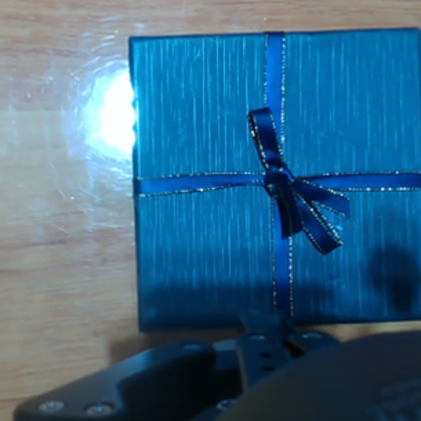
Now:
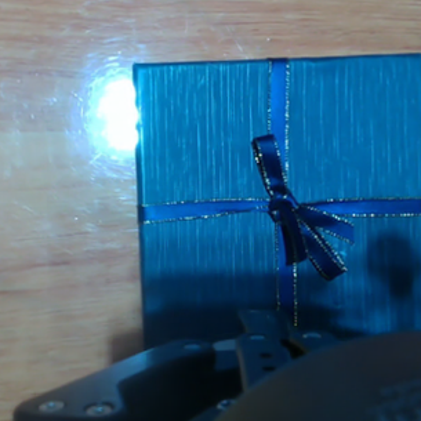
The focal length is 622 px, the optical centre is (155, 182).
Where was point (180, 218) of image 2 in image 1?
[175, 191]
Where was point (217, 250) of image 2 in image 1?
[212, 224]
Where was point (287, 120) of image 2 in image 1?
[284, 94]
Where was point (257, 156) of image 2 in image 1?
[253, 129]
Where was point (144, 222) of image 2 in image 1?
[139, 196]
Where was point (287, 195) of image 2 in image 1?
[283, 168]
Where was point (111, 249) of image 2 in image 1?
[107, 228]
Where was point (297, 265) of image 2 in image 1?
[293, 239]
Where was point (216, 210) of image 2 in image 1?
[211, 183]
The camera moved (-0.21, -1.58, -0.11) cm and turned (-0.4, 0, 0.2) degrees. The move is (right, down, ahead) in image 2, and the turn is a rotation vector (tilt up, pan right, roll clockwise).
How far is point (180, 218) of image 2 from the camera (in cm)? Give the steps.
Same point in image 1: (175, 191)
Lens distortion: small
Corrected for the turn = (175, 191) rotated by (0.4, 0, -0.2) degrees = (175, 187)
Shift in y = 187 - 218 = -31 px
Pixels from centre = 187 - 182 = 5 px
Depth = (focal length · move down - pixels from centre · move ahead) / shift = (622 · (-1.58) - 5 · (-0.11)) / (-31) = (-982.76 - (-0.55)) / (-31) = -982.21 / (-31) = 31.7 cm
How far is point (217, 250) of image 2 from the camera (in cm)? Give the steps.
Same point in image 1: (212, 224)
Lens distortion: small
Corrected for the turn = (212, 224) rotated by (0.4, 0, -0.2) degrees = (212, 219)
Shift in y = 219 - 250 = -31 px
Pixels from centre = 219 - 182 = 37 px
Depth = (focal length · move down - pixels from centre · move ahead) / shift = (622 · (-1.58) - 37 · (-0.11)) / (-31) = (-982.76 - (-4.07)) / (-31) = -978.69 / (-31) = 31.6 cm
